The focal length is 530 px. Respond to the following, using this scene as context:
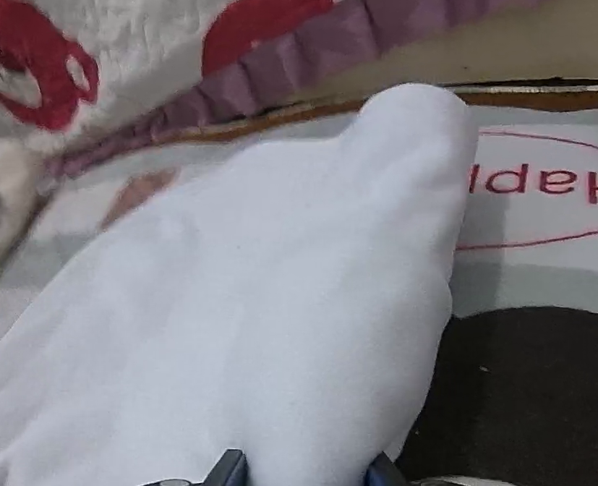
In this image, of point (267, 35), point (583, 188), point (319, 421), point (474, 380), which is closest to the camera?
point (319, 421)

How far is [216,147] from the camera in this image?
0.449 meters

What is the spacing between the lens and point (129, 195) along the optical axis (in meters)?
0.470

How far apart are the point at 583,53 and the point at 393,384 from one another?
0.265 m

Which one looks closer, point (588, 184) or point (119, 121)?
point (588, 184)

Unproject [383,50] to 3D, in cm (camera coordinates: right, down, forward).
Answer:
(5.7, -13.4, 35.3)

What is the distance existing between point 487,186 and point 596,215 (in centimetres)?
6.5

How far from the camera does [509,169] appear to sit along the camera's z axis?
285 mm

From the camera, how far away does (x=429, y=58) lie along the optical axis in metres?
0.346

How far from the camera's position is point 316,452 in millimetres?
123

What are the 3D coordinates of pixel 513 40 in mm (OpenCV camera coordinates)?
(132, -132, 306)

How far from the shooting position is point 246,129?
17.45 inches

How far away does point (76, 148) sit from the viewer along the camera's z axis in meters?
0.586

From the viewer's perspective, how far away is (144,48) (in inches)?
16.92

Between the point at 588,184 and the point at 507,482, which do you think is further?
the point at 588,184

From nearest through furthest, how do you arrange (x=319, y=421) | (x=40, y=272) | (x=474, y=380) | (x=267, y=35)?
(x=319, y=421) → (x=474, y=380) → (x=267, y=35) → (x=40, y=272)

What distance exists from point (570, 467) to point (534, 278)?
9.1 cm

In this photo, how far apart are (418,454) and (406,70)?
26.2cm

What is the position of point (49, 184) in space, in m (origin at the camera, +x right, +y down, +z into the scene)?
(-0.292, -0.079, 0.593)

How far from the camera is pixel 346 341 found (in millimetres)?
148

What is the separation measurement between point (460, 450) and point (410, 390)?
2.83 inches

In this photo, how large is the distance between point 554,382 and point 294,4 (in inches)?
11.44

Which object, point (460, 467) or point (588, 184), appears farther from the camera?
point (588, 184)
